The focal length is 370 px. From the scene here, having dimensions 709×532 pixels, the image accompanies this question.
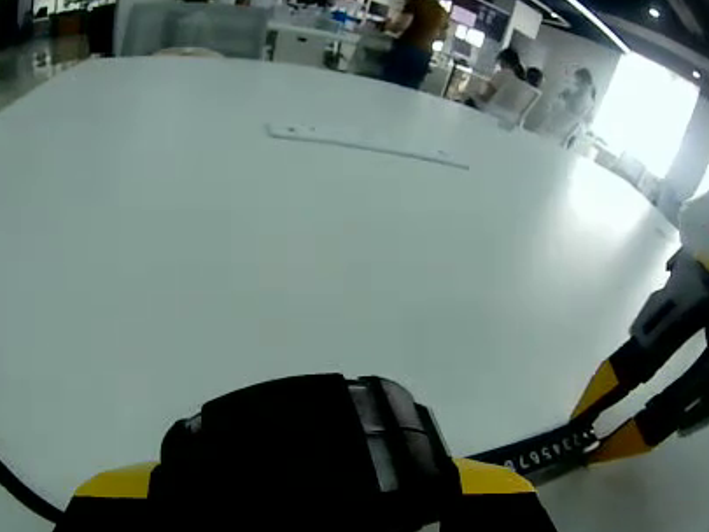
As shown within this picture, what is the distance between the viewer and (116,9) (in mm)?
3342

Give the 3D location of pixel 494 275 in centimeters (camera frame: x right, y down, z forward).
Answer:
(12.3, 0.7, 31.1)

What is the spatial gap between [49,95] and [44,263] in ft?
1.587

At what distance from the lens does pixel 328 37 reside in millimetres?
2621

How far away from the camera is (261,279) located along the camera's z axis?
8.88 inches

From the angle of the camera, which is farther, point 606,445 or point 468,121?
point 468,121

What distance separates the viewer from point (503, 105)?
2637mm

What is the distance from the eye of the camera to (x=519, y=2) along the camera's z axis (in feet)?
15.127

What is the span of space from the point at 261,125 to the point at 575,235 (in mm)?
463

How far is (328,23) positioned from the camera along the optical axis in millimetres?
4214

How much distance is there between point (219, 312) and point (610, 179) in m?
1.503

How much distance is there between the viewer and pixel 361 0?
15.351ft

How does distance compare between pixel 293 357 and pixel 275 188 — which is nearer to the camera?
pixel 293 357

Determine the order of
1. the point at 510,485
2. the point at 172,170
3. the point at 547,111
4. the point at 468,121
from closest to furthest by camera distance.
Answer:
the point at 510,485 < the point at 172,170 < the point at 468,121 < the point at 547,111

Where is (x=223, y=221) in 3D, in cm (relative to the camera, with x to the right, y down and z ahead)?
(-9.6, -3.4, 26.1)

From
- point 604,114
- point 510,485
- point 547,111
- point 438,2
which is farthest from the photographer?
point 604,114

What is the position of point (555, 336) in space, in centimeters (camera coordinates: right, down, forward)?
(16.6, 5.5, 26.9)

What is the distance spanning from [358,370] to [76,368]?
0.147 metres

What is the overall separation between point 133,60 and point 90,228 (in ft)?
2.407

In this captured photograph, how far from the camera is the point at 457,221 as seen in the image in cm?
37.2

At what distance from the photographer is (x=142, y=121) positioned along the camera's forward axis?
0.379m

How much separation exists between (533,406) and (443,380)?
67 millimetres

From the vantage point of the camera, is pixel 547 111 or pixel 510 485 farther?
pixel 547 111
